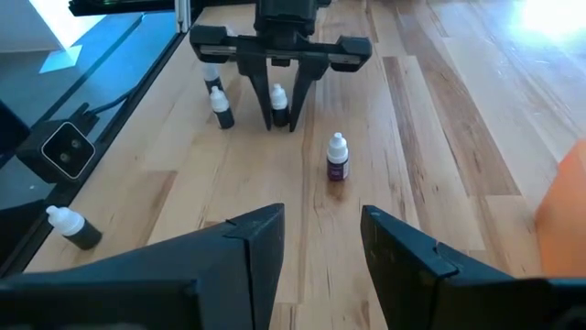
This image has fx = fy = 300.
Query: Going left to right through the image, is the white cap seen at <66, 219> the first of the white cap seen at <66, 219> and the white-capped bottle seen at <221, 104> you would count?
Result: Yes.
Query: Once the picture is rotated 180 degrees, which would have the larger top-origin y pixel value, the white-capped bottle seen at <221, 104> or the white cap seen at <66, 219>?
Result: The white-capped bottle.
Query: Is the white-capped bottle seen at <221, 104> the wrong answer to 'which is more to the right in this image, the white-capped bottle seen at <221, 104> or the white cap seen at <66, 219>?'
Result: No.
